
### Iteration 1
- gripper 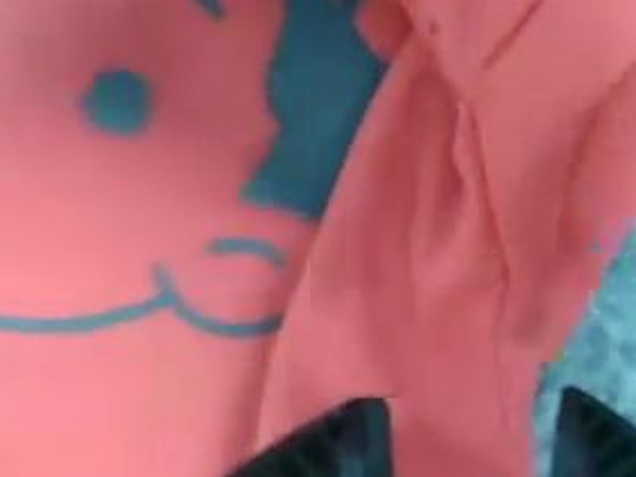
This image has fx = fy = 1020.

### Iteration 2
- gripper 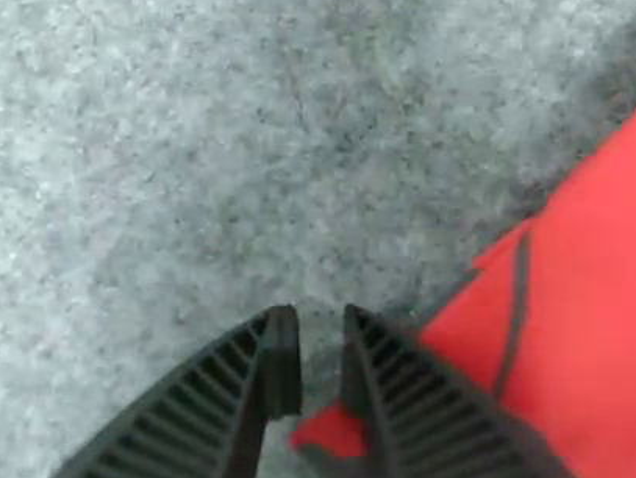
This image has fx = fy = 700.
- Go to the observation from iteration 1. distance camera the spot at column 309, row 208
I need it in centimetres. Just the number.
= 15.1
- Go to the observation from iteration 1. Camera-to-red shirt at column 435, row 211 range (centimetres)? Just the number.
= 14.4
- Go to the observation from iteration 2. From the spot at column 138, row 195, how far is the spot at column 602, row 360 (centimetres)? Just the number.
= 8.8
